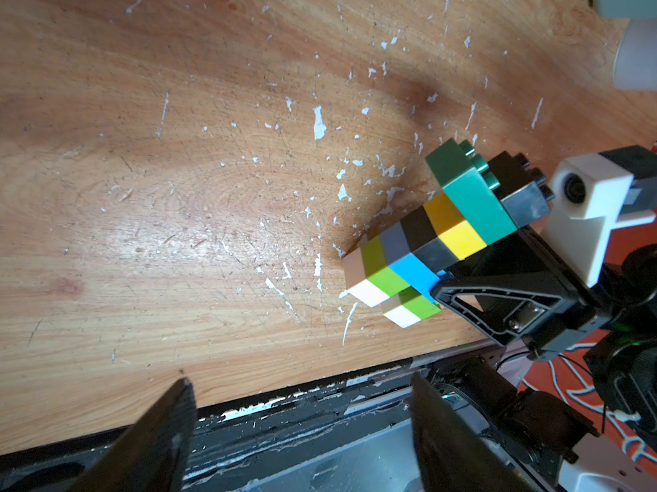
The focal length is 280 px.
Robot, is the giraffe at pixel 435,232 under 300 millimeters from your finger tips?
Yes
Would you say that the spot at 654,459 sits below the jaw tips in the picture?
Yes
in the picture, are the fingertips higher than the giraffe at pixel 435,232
No
